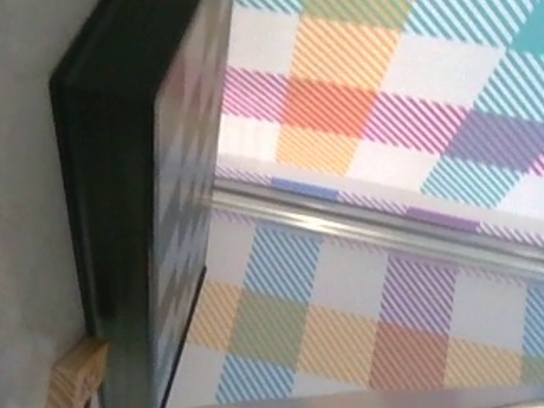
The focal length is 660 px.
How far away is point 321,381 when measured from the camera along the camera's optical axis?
81.7 centimetres

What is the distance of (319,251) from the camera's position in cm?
89.2

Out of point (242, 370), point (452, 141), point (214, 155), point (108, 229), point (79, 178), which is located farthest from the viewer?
point (242, 370)

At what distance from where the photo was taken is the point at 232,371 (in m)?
0.809

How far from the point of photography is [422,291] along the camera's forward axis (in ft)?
2.900

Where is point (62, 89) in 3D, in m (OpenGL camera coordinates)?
(-0.082, 0.045, -0.254)

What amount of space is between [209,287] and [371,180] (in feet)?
0.801

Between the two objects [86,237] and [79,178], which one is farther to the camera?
[86,237]

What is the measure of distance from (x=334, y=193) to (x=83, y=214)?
0.591 m

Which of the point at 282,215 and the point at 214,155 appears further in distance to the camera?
the point at 282,215

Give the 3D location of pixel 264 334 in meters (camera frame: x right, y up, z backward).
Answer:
(-0.011, -0.165, -0.834)

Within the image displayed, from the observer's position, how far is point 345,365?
0.829 meters

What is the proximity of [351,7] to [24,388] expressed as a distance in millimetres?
416

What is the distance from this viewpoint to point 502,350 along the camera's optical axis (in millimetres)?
860

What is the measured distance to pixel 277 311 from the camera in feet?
2.785

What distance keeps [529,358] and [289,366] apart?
0.298 metres

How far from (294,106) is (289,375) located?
0.329 metres

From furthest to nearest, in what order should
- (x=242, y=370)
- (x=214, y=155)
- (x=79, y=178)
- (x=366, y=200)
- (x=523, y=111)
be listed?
(x=366, y=200) → (x=242, y=370) → (x=523, y=111) → (x=214, y=155) → (x=79, y=178)

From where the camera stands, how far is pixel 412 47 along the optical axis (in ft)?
1.996

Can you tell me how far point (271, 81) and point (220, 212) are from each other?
26.2cm

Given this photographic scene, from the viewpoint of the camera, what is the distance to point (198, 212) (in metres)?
0.484

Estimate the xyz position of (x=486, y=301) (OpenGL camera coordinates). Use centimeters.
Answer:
(27.0, -12.6, -88.7)

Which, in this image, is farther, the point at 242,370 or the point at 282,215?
the point at 282,215
